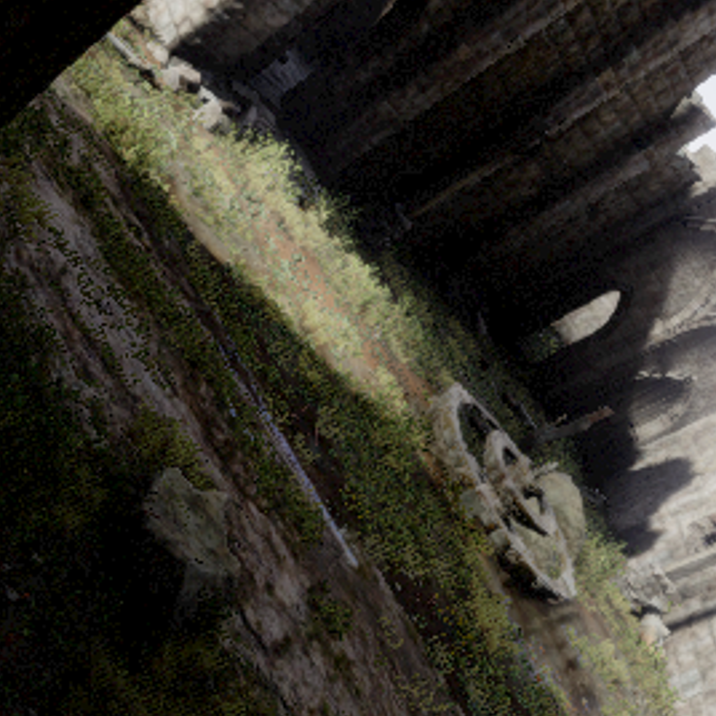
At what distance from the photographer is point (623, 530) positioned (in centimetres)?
2927

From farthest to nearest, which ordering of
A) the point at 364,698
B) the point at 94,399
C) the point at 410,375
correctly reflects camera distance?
1. the point at 410,375
2. the point at 364,698
3. the point at 94,399

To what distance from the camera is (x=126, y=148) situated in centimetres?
1140

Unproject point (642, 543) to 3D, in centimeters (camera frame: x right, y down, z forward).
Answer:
(843, 560, 2851)

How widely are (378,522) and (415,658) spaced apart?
69.8 inches

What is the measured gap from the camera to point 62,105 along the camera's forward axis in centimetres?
1033

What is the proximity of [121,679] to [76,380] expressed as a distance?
9.00 ft

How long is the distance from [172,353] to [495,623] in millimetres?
6505

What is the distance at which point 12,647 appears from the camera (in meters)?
5.64

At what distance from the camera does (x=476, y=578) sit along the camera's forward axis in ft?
43.4

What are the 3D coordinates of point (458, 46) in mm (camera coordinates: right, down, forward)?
(2034, -6641, 18380)

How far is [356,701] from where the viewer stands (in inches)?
353

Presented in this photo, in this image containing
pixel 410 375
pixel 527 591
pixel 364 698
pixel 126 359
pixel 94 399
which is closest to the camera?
pixel 94 399

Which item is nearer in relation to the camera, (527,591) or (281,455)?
(281,455)

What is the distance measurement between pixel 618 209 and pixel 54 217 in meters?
24.1

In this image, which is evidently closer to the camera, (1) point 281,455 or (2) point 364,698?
(2) point 364,698

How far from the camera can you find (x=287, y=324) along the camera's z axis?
42.2 ft

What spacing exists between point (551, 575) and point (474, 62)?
1074cm

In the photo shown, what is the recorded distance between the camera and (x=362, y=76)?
60.8ft

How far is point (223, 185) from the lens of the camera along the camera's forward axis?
13509 mm

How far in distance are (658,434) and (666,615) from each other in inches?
420

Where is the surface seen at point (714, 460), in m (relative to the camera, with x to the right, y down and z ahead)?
(11.36, 3.26, 30.68)
